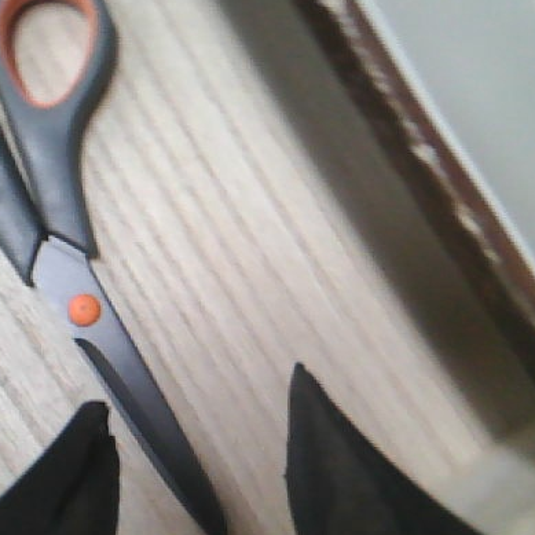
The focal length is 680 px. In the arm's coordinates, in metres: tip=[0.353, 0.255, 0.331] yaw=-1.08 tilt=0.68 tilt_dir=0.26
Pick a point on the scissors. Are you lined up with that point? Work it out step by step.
Scissors: at (43, 230)
Spot straight below the gripper: (157, 458)
Offset right in the picture ≈ -0.035 m
Offset up in the picture ≈ 0.068 m
Picture right, in the arm's axes = (cos(yaw), sin(yaw)) = (cos(-1.08), sin(-1.08)) = (0.471, -0.882)
Picture up, in the arm's axes = (-sin(yaw), cos(yaw)) = (0.882, 0.471)
Move = offset right × picture right + offset up × picture up = -0.035 × (0.471, -0.882) + 0.068 × (0.882, 0.471) = (0.043, 0.063) m
Target = tip + move = (0.353, 0.255) + (0.043, 0.063) = (0.396, 0.318) m
Distance to move = √(0.043² + 0.063²) = 0.076 m
Lined up (within 0.02 m)? 0.076 ≥ 0.02, so no
